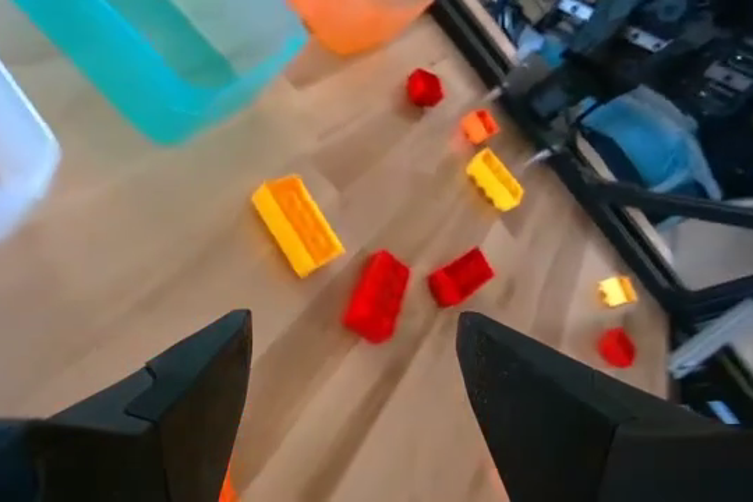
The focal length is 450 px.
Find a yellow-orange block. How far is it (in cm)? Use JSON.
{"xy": [289, 211], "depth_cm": 30.7}
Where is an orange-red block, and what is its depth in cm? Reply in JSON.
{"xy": [377, 300], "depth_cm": 31.7}
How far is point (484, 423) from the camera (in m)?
0.094
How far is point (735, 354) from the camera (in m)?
0.672
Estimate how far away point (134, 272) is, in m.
0.252
